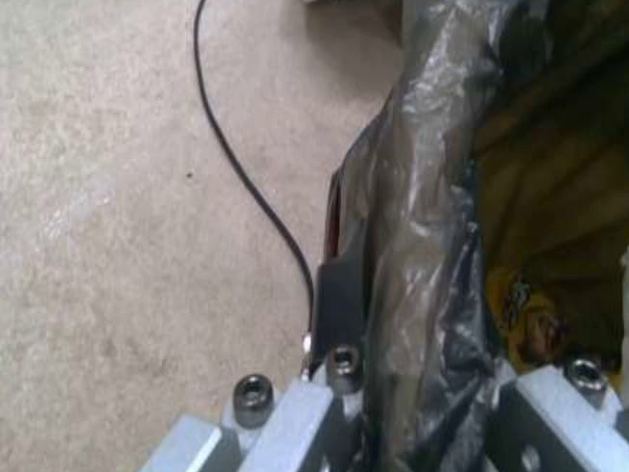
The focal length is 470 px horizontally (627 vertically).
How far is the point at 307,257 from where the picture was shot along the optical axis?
47.6 centimetres

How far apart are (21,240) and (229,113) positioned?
24.0cm

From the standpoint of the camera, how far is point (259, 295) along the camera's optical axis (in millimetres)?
454

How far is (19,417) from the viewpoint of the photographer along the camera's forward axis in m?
0.393

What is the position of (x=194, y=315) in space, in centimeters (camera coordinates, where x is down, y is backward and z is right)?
(5.5, -44.1, -11.0)

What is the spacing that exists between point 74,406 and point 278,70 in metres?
0.381

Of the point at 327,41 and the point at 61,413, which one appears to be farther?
the point at 327,41

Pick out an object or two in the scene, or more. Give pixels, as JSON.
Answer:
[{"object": "dark liner", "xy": [424, 267]}]

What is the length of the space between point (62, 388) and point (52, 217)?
5.96 inches

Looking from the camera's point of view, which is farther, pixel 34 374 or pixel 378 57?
pixel 378 57

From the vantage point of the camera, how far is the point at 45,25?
64.2cm

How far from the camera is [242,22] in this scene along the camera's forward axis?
67.3 centimetres

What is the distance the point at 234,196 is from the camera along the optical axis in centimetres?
51.3

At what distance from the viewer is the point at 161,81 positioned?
1.970ft

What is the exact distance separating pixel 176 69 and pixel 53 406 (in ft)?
1.132

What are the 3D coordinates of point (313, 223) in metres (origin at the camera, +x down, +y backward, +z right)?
(-0.010, -0.497, 0.000)

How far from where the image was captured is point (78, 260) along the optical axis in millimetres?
469
